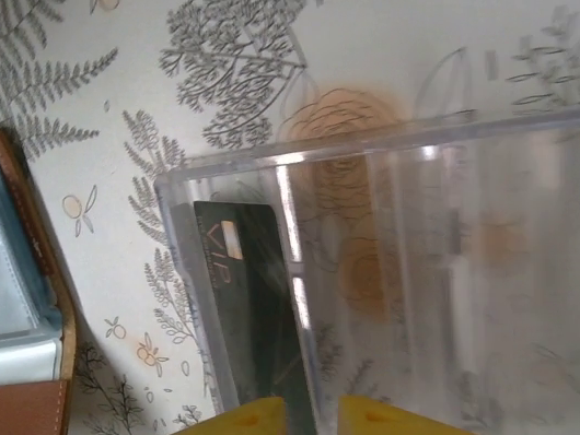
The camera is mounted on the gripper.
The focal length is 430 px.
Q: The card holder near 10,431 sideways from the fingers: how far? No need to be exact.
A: Just about 11 cm left.
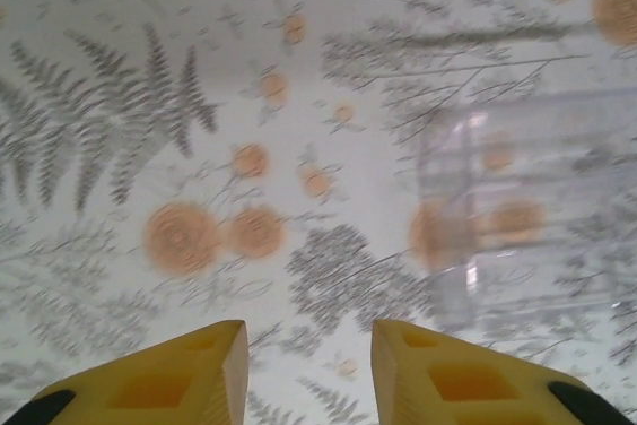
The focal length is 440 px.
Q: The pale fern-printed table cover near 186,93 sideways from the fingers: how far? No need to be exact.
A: Just about 7 cm left.
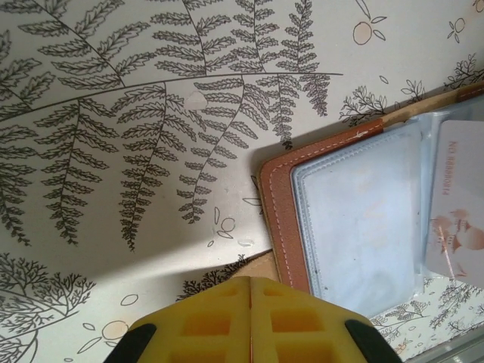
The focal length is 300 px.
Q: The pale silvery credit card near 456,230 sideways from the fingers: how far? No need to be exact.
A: Just about 10 cm right.
